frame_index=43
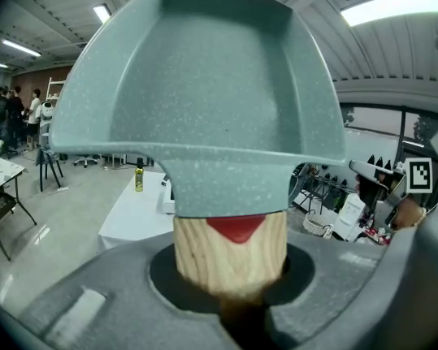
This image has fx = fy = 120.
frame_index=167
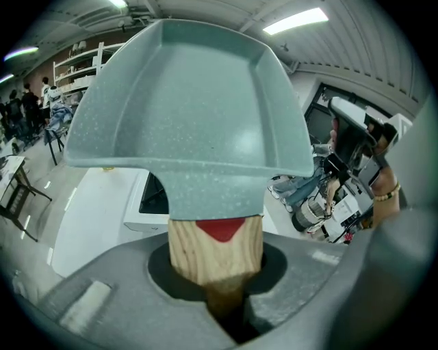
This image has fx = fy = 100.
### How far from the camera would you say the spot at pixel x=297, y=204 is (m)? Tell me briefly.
Roughly 1.63 meters.

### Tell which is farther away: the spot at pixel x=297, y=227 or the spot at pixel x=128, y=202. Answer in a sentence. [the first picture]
The spot at pixel x=297, y=227 is the more distant one.

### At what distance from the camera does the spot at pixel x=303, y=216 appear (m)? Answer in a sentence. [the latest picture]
It's roughly 1.15 meters from the lens.

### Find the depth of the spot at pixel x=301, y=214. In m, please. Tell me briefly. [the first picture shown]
2.29 meters or so.

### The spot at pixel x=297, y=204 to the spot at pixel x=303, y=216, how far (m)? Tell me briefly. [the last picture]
Around 0.59 meters, point to point.

